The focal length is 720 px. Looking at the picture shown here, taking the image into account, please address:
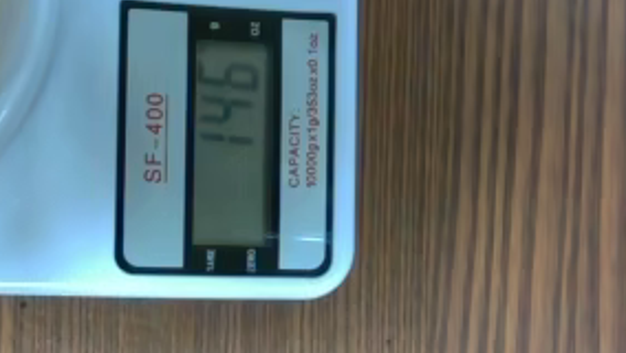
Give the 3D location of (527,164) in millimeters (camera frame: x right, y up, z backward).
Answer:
(58, 3, -218)

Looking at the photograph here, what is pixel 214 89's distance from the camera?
18.2 centimetres

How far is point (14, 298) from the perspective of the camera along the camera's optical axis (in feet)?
0.60

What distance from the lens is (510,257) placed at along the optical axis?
0.705 ft

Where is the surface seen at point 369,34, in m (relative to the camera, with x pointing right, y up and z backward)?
(0.014, 0.039, -0.212)

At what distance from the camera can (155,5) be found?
0.18 meters

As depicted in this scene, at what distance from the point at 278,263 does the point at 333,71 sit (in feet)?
0.17

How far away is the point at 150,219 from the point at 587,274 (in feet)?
0.41

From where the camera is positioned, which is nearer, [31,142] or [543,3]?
[31,142]

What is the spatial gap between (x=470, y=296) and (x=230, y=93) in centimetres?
8.9

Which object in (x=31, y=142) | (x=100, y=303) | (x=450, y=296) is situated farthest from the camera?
(x=450, y=296)

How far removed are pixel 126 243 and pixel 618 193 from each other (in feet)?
0.46

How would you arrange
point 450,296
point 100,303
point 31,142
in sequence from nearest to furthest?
point 31,142, point 100,303, point 450,296

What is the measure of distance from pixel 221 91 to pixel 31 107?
0.155 feet

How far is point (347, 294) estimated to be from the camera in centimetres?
20.4

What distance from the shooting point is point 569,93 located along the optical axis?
0.22 m

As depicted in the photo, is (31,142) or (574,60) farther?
(574,60)

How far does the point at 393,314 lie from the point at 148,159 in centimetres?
8.2

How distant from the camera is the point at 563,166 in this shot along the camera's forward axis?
0.22m

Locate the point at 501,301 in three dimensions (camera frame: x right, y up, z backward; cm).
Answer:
(5.1, -3.5, -21.3)

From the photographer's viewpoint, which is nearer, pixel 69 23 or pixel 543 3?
pixel 69 23

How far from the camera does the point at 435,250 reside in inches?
8.28

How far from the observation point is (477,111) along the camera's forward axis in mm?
217
